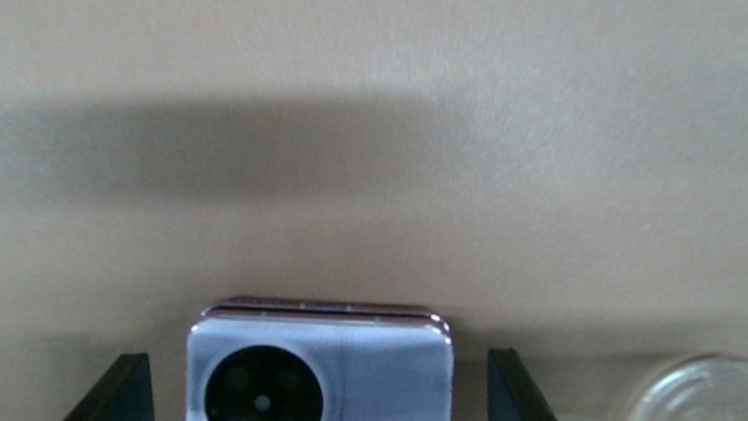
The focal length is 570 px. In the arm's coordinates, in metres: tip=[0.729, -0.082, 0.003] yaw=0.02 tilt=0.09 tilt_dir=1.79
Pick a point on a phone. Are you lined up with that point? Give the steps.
Phone: pixel (319, 401)
Where the gripper would land: (320, 361)
Gap right in the image ≈ 0.000 m
Gap up in the image ≈ -0.010 m
Image right, in the arm's axes = (cos(yaw), sin(yaw)) = (cos(0.02), sin(0.02)) = (1.000, 0.020)
Image up, in the arm's axes = (-sin(yaw), cos(yaw)) = (-0.020, 1.000)
Move = gap right × image right + gap up × image up = 0.000 × (1.000, 0.020) + (-0.010) × (-0.020, 1.000) = (0.000, -0.010) m
Target = tip + move = (0.729, -0.082) + (0.000, -0.010) = (0.729, -0.092) m
Length of the move = √(0.000² + (-0.010)²) = 0.010 m
Lined up (within 0.02 m)? 0.010 < 0.02, so yes
